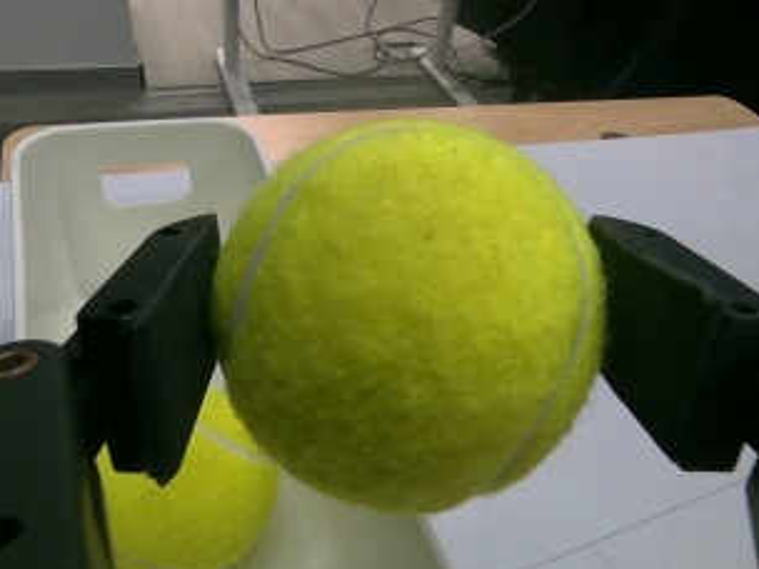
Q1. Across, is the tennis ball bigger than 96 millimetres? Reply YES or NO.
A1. NO

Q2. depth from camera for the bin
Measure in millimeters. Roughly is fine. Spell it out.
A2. two hundred fifty-six millimetres

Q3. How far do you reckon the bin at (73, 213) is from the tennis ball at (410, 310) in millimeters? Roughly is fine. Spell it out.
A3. two hundred thirty-nine millimetres

